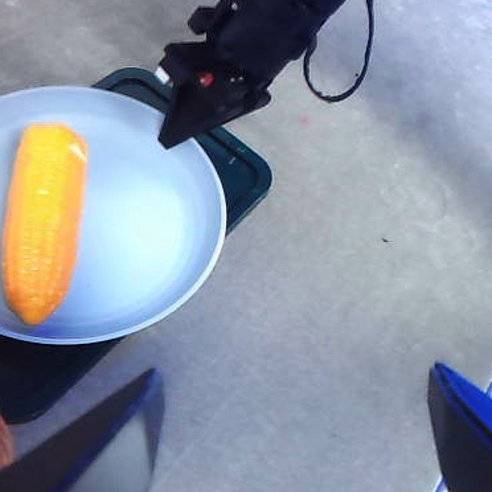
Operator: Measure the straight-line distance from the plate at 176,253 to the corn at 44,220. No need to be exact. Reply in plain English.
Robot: In the real scene, the plate at 176,253 and the corn at 44,220 are separated by 9 centimetres, point to point.
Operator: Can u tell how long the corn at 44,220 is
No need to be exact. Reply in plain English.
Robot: At full length, the corn at 44,220 measures close to 14 centimetres.
